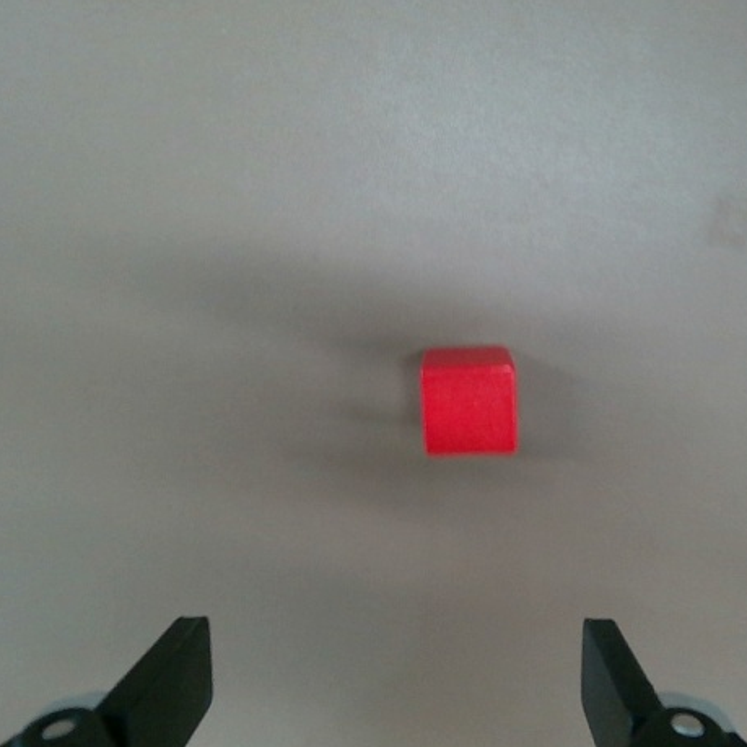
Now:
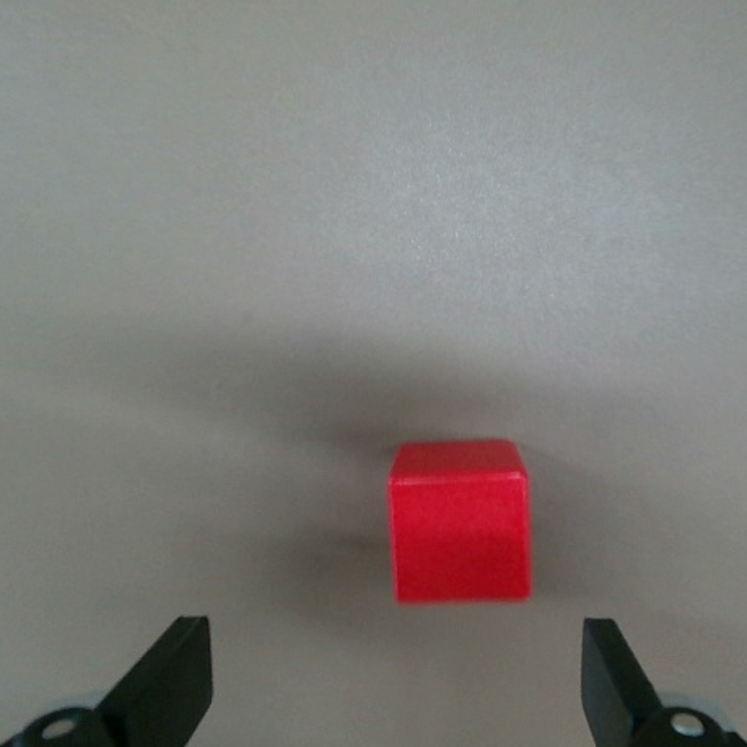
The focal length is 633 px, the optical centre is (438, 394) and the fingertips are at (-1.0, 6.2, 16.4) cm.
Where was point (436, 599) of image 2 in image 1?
[454, 452]
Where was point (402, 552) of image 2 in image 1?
[430, 422]
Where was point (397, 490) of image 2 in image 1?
[425, 379]
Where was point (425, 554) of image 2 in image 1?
[445, 424]
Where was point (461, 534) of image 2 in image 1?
[470, 409]
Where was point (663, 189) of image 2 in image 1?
[618, 160]
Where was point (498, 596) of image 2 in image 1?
[496, 450]
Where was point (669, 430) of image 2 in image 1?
[621, 340]
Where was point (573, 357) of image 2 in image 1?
[551, 286]
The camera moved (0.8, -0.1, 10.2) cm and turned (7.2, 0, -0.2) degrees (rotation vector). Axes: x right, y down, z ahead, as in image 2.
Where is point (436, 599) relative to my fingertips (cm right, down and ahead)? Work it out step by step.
Match in image 1: (454, 452)
Lens distortion: small
Without the rotation = (454, 452) rotated by (-7.2, 0, 0.2) degrees = (454, 534)
Disparity in y = 534 - 599 = -65 px
Pixels from centre = 534 - 394 = 140 px
Depth = (focal length * move down - pixels from centre * move ahead) / disparity = (633 * (-0.1) - 140 * 10.2) / (-65) = (-63.3 - 1428) / (-65) = -1491.3 / (-65) = 22.9 cm
Right of the camera = (x - centre x) * depth / focal length = (436 - 438) * 22.9 / 633 = -0.1 cm
Down from the camera = (y - centre y) * depth / focal length = (599 - 394) * 22.9 / 633 = 7.4 cm
From the fingertips = (right, down, depth) - fingertips = (-0.1, 7.4, 22.9) - (-1.0, 6.2, 16.4) = (0.9, 1.2, 6.5) cm
Would the fingertips close on that exact spot? no
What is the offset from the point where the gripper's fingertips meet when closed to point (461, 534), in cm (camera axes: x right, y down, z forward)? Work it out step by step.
Match in image 1: (470, 409)
Lens distortion: small
Without the rotation = (470, 409) rotated by (-7.2, 0, 0.2) degrees = (470, 489)
Disparity in y = 489 - 534 = -45 px
Pixels from centre = 489 - 394 = 95 px
Depth = (focal length * move down - pixels from centre * move ahead) / disparity = (633 * (-0.1) - 95 * 10.2) / (-45) = (-63.3 - 969) / (-45) = -1032.3 / (-45) = 22.9 cm
Right of the camera = (x - centre x) * depth / focal length = (461 - 438) * 22.9 / 633 = 0.8 cm
Down from the camera = (y - centre y) * depth / focal length = (534 - 394) * 22.9 / 633 = 5.1 cm
From the fingertips = (right, down, depth) - fingertips = (0.8, 5.1, 22.9) - (-1.0, 6.2, 16.4) = (1.8, -1.1, 6.5) cm
Would the fingertips close on that exact spot? no
